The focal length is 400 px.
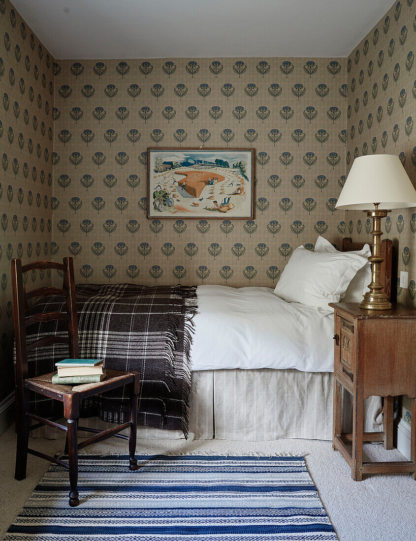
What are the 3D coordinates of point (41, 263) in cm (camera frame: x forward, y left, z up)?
(205, 85, 3)

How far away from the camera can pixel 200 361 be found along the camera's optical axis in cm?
228

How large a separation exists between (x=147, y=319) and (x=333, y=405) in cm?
118

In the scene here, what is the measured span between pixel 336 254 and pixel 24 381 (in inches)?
77.5

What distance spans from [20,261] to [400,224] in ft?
7.09

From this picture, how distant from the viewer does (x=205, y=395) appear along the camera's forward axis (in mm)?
2328

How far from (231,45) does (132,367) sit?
8.79ft

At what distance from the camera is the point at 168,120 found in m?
3.56

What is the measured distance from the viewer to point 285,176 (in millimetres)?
3584

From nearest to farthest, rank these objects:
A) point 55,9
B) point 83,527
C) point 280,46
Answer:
1. point 83,527
2. point 55,9
3. point 280,46

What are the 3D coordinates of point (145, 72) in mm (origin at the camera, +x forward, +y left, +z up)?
(3543, 547, 1751)

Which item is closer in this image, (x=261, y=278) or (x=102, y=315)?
(x=102, y=315)

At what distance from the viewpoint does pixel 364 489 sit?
73.9 inches

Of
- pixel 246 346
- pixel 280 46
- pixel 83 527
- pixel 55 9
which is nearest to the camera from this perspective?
pixel 83 527

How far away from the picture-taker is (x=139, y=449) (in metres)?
2.23

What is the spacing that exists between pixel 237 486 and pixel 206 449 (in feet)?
1.21

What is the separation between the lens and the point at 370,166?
6.82 feet

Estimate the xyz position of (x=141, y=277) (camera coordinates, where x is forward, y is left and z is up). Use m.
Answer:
(3.64, 0.60, -0.06)

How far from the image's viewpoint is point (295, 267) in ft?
9.37

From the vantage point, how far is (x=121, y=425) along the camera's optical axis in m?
1.99

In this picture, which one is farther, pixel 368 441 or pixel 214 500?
pixel 368 441

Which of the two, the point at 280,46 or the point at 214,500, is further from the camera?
the point at 280,46

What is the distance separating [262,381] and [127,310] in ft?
2.96
